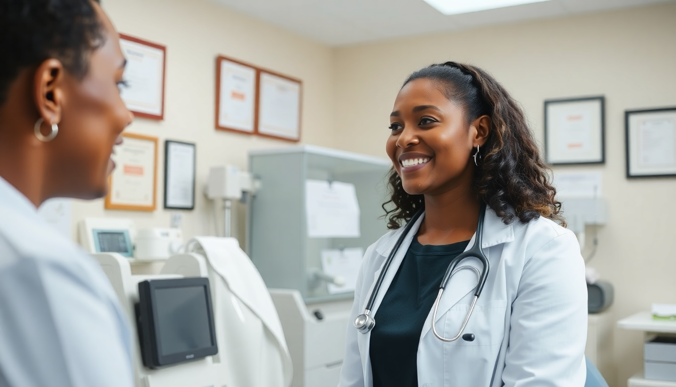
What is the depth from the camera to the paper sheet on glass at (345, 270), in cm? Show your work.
Edges: (343, 248), (343, 293)
Physical size across the line of sight ≈ 24.1 cm
Size in the image = 293 - 248 = 45 px
Focal length ≈ 660 px
Depth = focal length · physical size / size in the image = 660 · 24.1 / 45 = 353.5 cm
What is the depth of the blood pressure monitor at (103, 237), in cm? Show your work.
Edges: (79, 236), (134, 236)
Physical size across the line of sight ≈ 23.0 cm
Size in the image = 134 - 79 = 55 px
Depth = focal length · physical size / size in the image = 660 · 23.0 / 55 = 276.0 cm
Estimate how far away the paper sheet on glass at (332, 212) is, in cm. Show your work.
Edges: (332, 181), (332, 237)
Physical size across the line of sight ≈ 29.7 cm
Size in the image = 237 - 181 = 56 px
Depth = focal length · physical size / size in the image = 660 · 29.7 / 56 = 350.0 cm
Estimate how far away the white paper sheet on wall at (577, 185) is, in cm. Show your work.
Edges: (553, 183), (602, 182)
Physical size across the line of sight ≈ 26.8 cm
Size in the image = √((602 - 553)² + (183 - 182)²) = 49 px
Depth = focal length · physical size / size in the image = 660 · 26.8 / 49 = 361.0 cm
